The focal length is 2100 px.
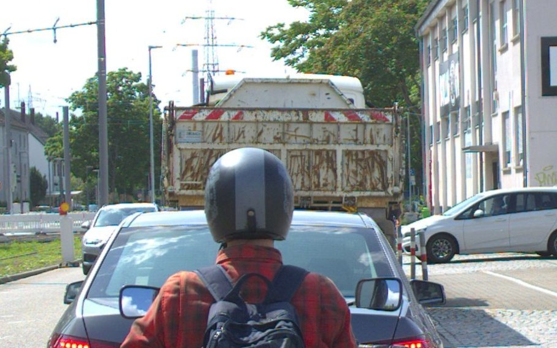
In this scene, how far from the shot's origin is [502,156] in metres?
60.0

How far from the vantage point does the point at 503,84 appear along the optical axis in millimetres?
59978

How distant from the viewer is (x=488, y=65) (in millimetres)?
64301

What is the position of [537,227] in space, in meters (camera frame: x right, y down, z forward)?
(5.77, 1.19, 46.83)

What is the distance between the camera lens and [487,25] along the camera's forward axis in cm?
6435

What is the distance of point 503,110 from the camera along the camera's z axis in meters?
60.0

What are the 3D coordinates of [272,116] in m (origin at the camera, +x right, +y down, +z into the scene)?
(-0.07, -0.61, 22.19)

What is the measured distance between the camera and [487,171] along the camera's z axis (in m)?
68.5

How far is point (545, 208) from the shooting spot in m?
46.9

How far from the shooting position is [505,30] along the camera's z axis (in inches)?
2364

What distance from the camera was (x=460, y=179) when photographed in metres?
77.1

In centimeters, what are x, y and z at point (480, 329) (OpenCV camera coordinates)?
(223, 171, 2312)
